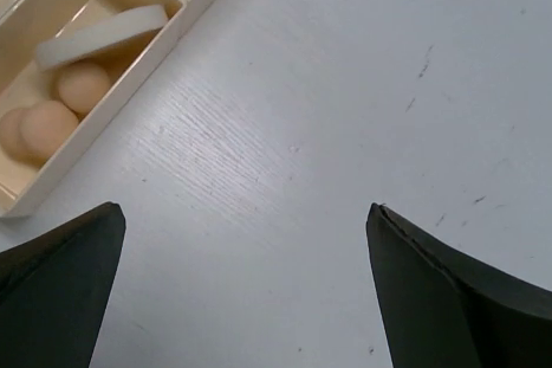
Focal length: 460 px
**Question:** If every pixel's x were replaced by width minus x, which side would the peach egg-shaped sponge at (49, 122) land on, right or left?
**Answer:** right

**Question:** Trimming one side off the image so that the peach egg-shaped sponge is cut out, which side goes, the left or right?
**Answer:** left

